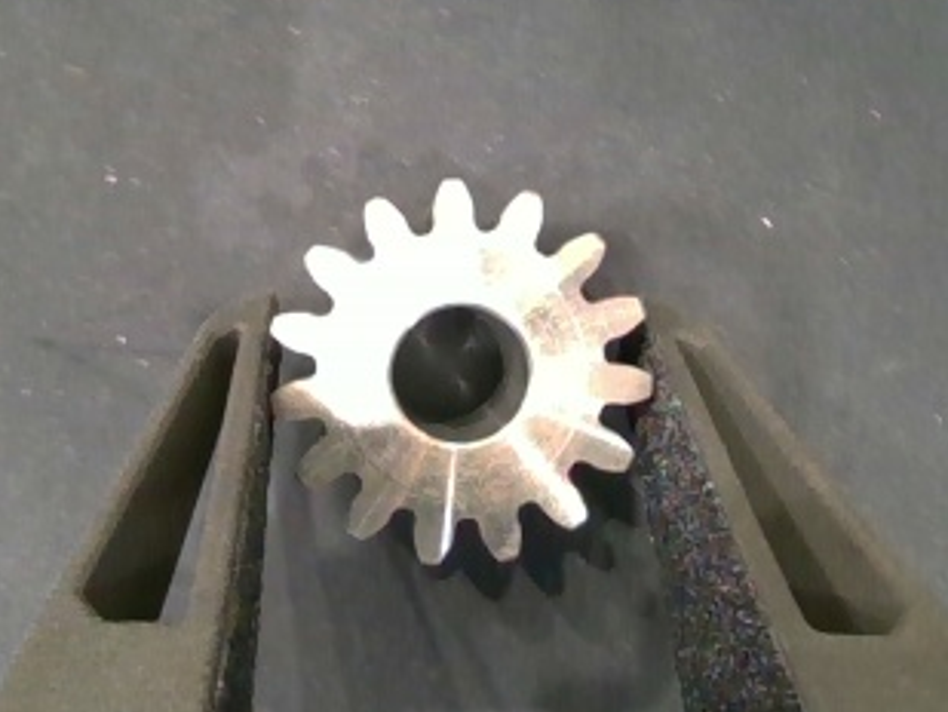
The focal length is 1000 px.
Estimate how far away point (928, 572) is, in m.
0.14
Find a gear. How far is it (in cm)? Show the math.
Position in the image: (464, 385)
Edges: (461, 182), (461, 520)
Size in the image = 520 − 182 = 338 px
Real size ≈ 3.9 cm
Distance from the camera = focal length × real size / size in the image = 1000 × 3.9 / 338 = 11.5 cm
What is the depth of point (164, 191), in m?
0.14
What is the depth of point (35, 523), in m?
0.14
